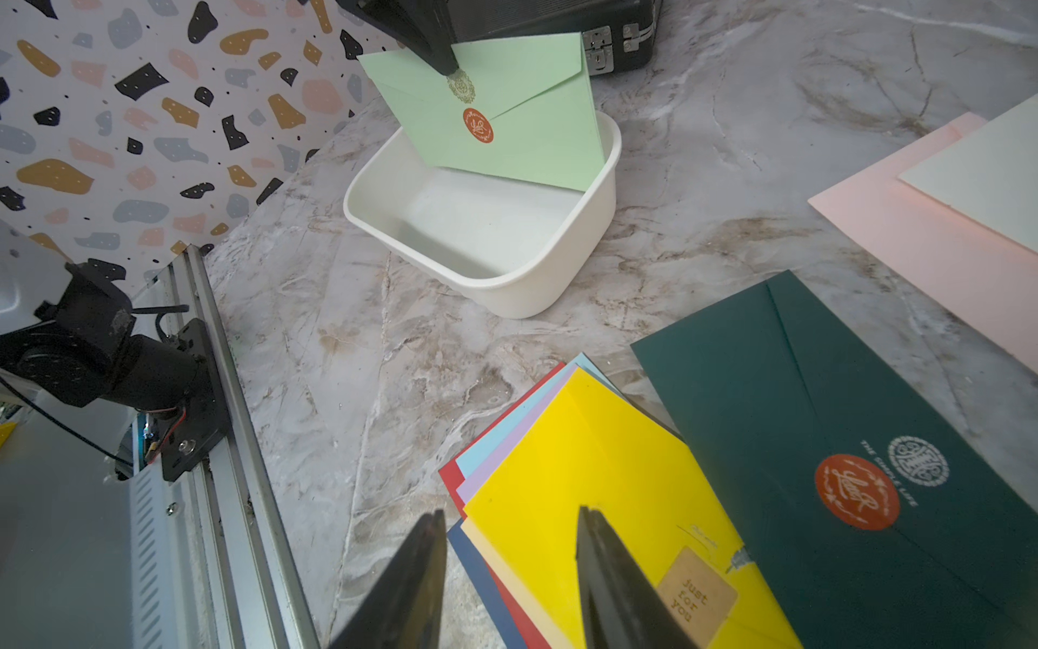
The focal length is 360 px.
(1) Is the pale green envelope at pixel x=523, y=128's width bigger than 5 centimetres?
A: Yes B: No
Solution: A
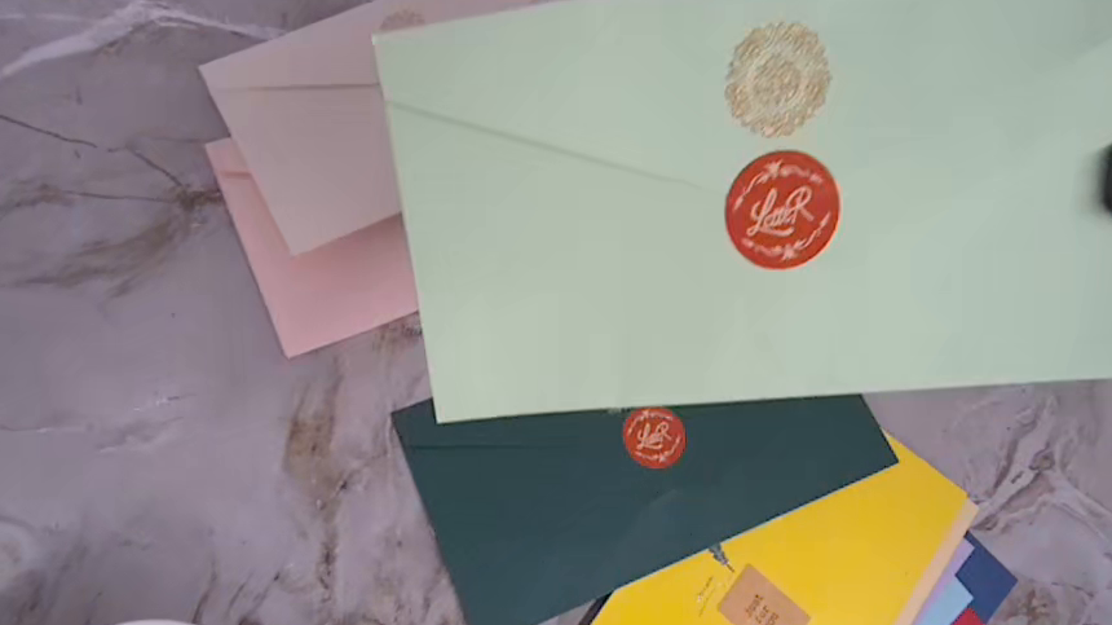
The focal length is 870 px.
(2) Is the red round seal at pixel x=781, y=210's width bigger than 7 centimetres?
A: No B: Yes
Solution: A
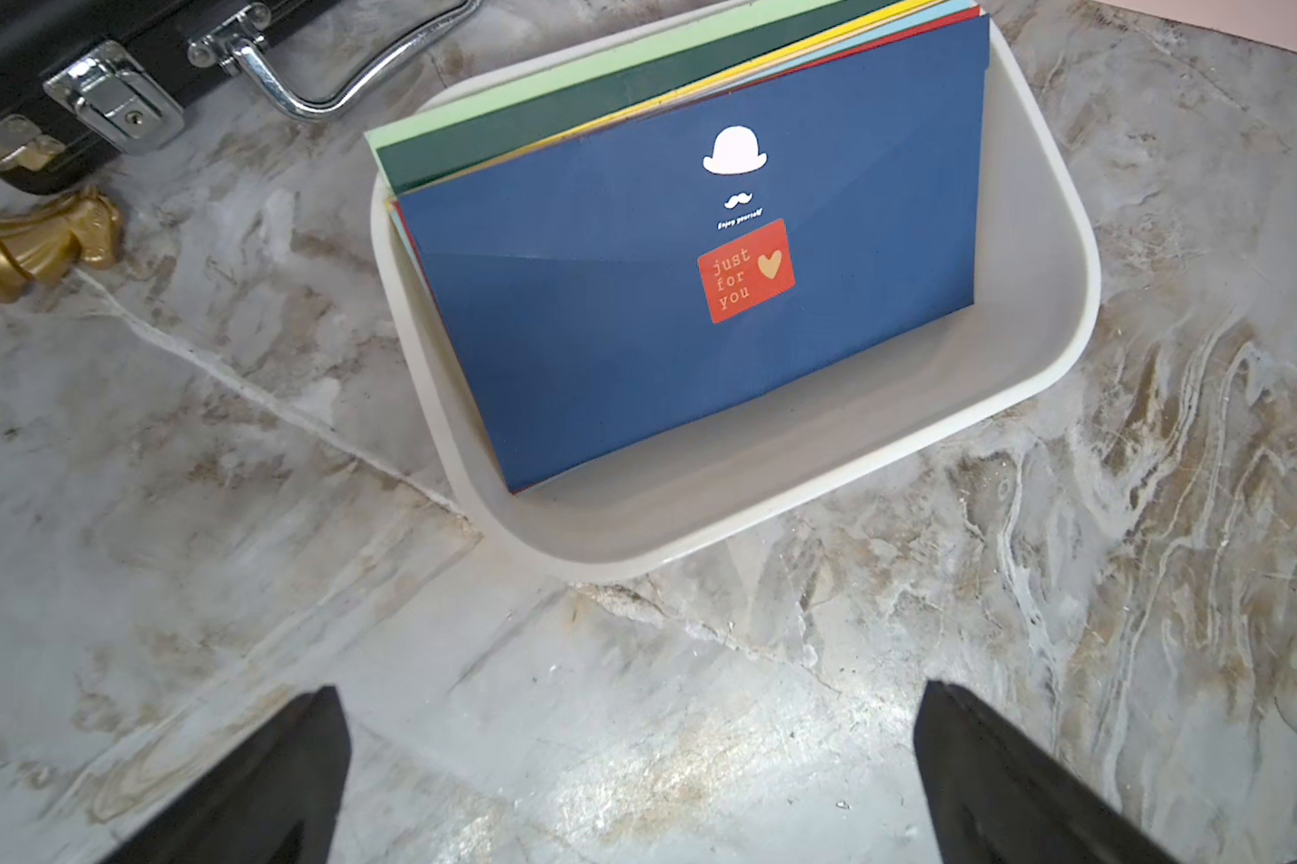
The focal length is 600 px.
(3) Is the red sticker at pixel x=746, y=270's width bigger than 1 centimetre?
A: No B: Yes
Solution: B
